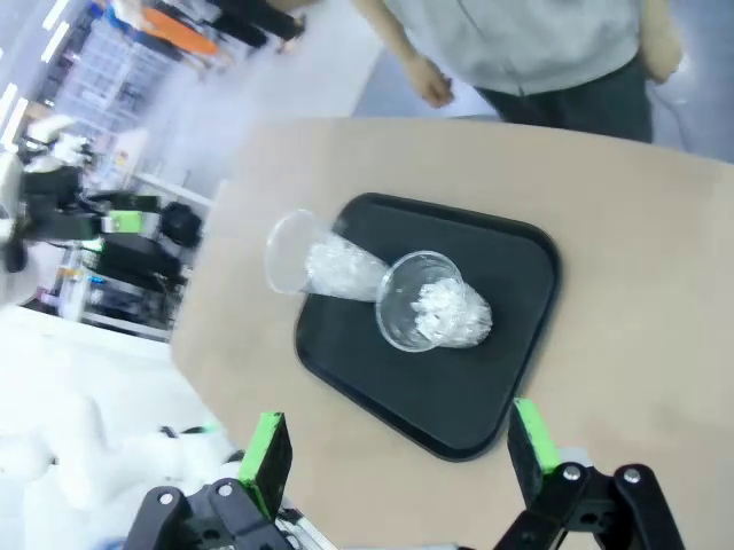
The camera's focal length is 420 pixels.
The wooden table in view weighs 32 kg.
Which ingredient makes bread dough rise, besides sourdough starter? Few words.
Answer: Baker's yeast
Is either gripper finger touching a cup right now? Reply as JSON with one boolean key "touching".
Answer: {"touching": false}
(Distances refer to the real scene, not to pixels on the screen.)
Distance from the point at <162, 257> to the point at <64, 96>? Use a full sentence.
Answer: The direct distance between the point at <64, 96> and the point at <162, 257> works out to 4.23 meters.
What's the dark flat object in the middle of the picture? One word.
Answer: Tray
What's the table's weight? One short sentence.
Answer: The table weighs 32 kg.
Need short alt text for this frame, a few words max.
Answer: Two clear cups on a black tray
